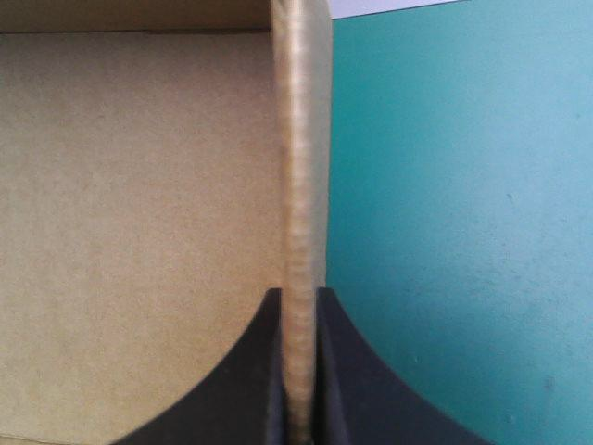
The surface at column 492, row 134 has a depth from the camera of 40.8 centimeters.
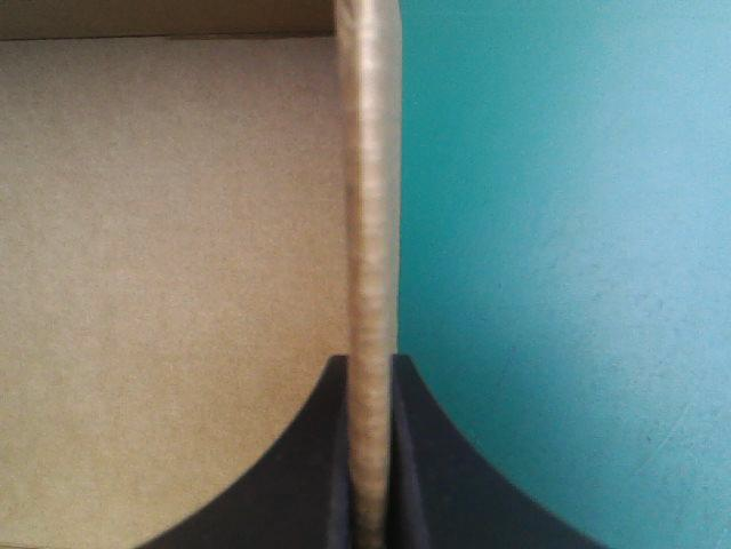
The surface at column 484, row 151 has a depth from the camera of 37.5 centimeters.
